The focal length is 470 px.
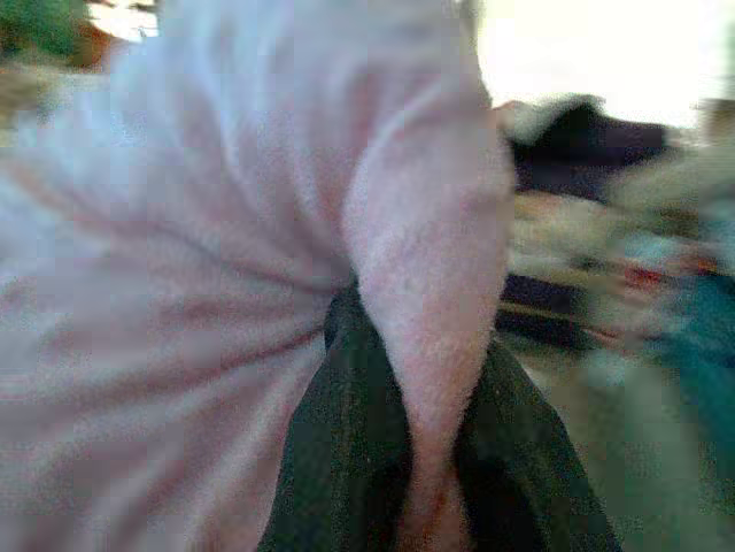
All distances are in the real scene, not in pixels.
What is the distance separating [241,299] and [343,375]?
0.05 meters

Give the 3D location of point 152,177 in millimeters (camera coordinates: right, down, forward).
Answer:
(-52, -24, 114)

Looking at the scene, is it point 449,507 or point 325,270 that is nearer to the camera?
point 449,507

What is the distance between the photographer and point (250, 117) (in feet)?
0.33

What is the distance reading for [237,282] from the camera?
0.11 meters

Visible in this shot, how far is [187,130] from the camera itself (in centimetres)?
11.0

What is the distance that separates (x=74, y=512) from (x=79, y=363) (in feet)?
0.10

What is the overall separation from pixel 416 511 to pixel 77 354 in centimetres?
8.7

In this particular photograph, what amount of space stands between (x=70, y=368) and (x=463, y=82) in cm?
10.5

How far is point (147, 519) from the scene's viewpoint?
0.09 m

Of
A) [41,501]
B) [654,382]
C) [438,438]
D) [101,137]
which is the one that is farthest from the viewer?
[654,382]

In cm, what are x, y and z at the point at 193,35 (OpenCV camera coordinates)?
(-4.1, -5.6, 11.0)

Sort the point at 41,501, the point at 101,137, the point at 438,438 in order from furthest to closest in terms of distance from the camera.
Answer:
the point at 101,137 → the point at 41,501 → the point at 438,438

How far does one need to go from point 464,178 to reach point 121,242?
8.9 cm

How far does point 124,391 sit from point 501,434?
0.270ft

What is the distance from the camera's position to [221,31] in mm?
106

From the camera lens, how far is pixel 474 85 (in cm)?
8.9

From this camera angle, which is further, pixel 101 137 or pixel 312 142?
pixel 101 137

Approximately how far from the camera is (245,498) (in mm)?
91

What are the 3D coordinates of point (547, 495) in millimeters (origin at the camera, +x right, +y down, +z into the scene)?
(22, 27, 58)

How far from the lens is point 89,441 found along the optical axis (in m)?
0.10

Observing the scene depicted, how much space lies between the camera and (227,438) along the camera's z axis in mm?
97

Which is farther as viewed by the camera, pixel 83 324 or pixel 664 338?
pixel 664 338
